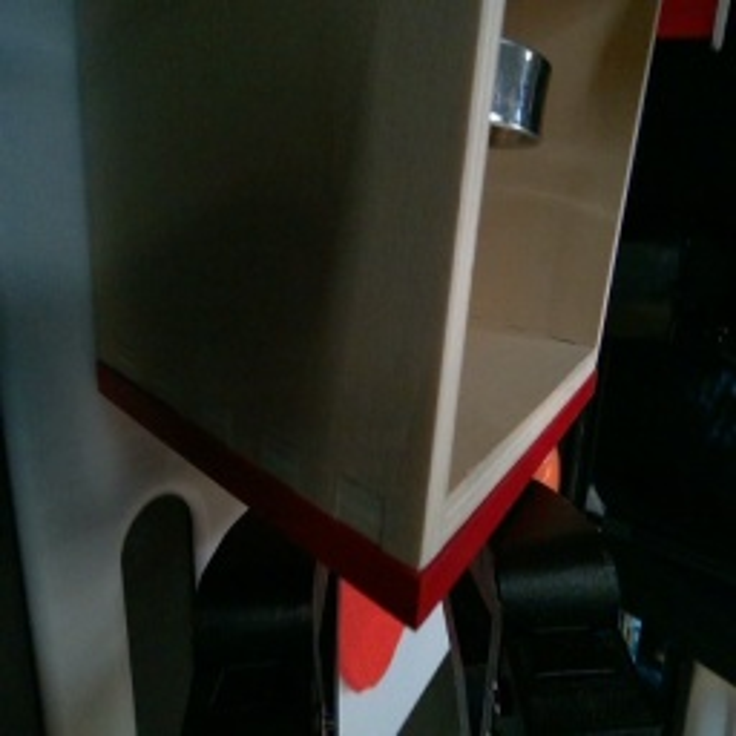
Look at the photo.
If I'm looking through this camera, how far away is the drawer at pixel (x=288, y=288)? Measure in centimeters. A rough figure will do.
6
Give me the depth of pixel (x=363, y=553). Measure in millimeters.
61
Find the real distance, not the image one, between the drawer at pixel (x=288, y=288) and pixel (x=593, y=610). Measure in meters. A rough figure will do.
0.06
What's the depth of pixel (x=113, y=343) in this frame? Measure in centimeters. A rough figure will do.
9
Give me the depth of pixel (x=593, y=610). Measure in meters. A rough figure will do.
0.07
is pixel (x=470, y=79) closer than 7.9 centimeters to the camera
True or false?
True
